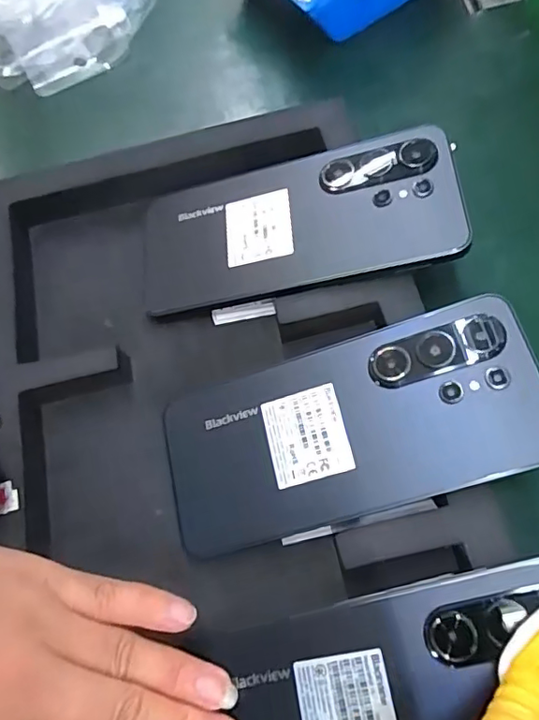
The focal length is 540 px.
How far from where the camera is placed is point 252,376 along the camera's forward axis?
0.851ft

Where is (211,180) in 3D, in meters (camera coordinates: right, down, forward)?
(-0.033, -0.102, 0.305)

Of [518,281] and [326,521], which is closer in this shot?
[326,521]

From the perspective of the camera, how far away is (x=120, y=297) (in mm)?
301

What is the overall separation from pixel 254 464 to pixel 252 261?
0.343 feet

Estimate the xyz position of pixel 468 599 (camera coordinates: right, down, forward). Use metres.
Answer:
(0.075, 0.090, 0.200)

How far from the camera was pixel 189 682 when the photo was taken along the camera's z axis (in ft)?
0.68

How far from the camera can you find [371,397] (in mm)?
238

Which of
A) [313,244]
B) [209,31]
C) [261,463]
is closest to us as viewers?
[261,463]

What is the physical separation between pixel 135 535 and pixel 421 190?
21.7cm

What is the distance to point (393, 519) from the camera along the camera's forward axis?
0.726 feet

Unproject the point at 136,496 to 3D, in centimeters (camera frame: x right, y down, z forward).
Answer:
(-6.5, 6.7, 26.2)

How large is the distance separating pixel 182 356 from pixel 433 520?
15.1 cm

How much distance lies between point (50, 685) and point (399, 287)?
21.7 centimetres

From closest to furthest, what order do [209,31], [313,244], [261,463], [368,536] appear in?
[368,536]
[261,463]
[313,244]
[209,31]

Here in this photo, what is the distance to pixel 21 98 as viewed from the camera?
0.40 m

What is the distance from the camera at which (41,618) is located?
19.6cm

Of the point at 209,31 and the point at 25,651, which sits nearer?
the point at 25,651

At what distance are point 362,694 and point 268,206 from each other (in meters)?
0.23

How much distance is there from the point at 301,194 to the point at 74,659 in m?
0.23

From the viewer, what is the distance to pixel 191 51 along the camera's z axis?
0.39 metres

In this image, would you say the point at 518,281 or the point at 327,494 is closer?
the point at 327,494

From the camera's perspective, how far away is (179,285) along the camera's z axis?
290mm
